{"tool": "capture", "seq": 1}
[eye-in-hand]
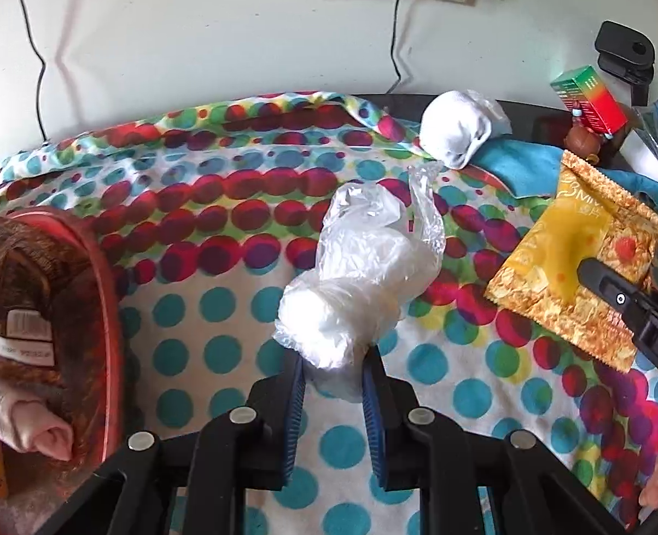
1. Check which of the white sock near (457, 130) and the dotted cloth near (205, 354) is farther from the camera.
white sock
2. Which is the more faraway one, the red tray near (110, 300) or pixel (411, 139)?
pixel (411, 139)
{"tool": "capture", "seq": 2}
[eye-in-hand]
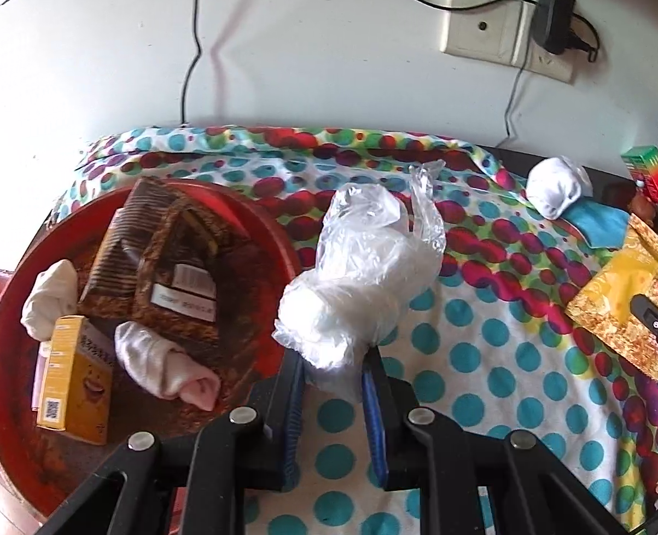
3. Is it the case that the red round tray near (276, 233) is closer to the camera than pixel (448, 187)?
yes
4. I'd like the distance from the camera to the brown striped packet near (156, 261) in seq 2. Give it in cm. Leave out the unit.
21.2
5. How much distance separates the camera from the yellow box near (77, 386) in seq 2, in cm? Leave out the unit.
17.3
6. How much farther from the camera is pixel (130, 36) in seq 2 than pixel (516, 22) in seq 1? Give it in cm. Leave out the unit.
4.9
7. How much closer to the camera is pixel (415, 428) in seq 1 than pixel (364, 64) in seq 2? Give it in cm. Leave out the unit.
26.4
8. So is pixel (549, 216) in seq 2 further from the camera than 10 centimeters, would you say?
yes
